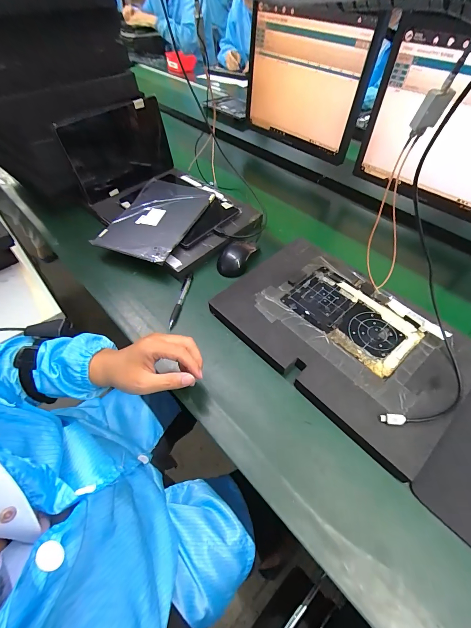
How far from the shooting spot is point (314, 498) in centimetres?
36.4

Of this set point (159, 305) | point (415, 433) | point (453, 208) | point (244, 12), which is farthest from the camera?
point (244, 12)

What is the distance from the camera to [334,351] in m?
0.454

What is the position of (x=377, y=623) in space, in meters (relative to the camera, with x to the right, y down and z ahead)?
(0.146, 0.316, 0.295)

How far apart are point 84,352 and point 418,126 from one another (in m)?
0.515

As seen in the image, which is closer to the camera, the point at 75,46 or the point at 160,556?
the point at 160,556

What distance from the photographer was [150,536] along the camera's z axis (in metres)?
0.396

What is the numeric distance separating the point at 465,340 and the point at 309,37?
0.760m

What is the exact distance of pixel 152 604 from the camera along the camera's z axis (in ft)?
1.033

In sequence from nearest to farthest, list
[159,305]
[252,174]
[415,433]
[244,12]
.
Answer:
[415,433]
[159,305]
[252,174]
[244,12]

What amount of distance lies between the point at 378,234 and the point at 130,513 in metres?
0.779

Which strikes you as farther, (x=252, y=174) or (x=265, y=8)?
(x=252, y=174)

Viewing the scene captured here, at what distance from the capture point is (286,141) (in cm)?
85.6

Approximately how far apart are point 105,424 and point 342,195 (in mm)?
828

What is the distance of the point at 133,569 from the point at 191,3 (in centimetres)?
229.4

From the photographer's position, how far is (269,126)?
0.874m

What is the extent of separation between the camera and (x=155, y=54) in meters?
1.476

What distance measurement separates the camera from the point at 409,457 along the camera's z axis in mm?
367

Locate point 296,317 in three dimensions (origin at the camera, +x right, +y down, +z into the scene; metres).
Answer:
(0.105, 0.007, 0.496)

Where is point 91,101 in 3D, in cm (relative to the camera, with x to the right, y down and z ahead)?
(-28.8, -42.5, 57.5)

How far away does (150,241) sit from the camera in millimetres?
582

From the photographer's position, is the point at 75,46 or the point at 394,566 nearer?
the point at 394,566

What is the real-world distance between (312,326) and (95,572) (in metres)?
0.407
